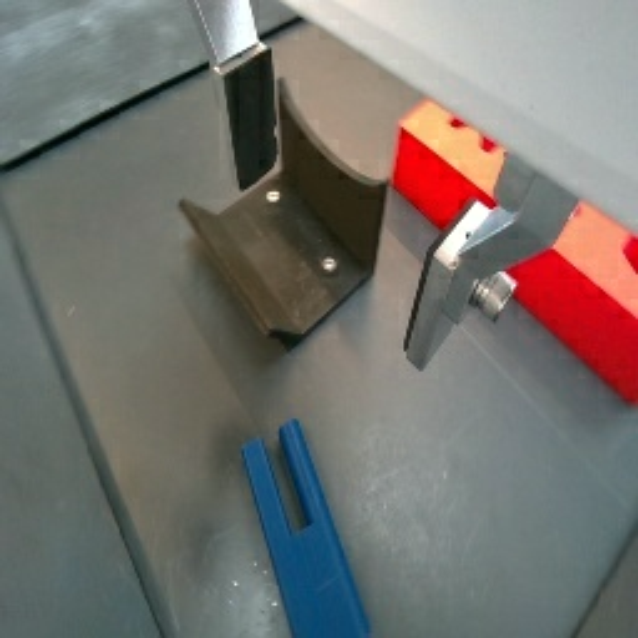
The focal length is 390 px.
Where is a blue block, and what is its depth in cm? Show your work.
Location: (320, 594)
Edges: (269, 548), (333, 526)
Size in the image = √((333 − 269)² + (548 − 526)²) = 68 px
Physical size ≈ 3.7 cm
Distance from the camera = focal length × physical size / size in the image = 390 × 3.7 / 68 = 21.2 cm
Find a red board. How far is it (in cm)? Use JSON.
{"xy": [584, 290], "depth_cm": 26.2}
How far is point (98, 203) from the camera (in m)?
0.355
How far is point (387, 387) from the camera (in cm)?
27.7
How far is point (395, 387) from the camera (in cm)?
27.7
